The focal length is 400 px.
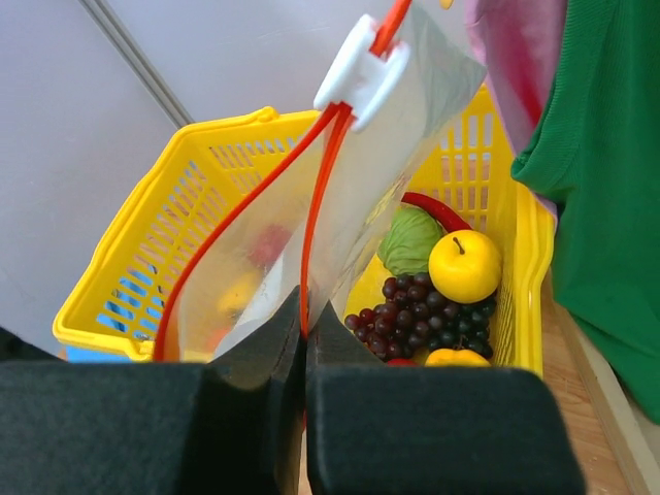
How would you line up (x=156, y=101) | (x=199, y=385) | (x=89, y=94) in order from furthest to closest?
(x=156, y=101) > (x=89, y=94) > (x=199, y=385)

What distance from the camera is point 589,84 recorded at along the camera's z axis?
0.696ft

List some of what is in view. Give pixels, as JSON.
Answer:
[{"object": "zipper", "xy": [311, 206]}]

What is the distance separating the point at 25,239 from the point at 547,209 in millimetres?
820

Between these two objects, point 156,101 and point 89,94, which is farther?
point 156,101

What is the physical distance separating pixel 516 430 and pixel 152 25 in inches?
35.53

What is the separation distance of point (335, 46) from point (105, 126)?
0.500m

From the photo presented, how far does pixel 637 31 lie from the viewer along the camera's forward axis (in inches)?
7.97

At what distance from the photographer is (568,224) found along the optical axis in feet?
0.928

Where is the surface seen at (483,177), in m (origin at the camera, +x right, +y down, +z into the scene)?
(0.187, -0.080, 0.480)

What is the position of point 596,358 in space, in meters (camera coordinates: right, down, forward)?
(0.262, 0.110, 0.386)

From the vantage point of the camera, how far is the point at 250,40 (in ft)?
2.234

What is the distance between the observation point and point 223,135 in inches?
20.94

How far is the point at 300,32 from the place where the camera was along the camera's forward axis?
2.057 ft

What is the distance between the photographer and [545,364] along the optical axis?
1.489 ft

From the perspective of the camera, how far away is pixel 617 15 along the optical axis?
19.2 cm

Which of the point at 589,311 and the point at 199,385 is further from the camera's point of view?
the point at 589,311

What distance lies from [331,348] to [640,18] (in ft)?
0.763
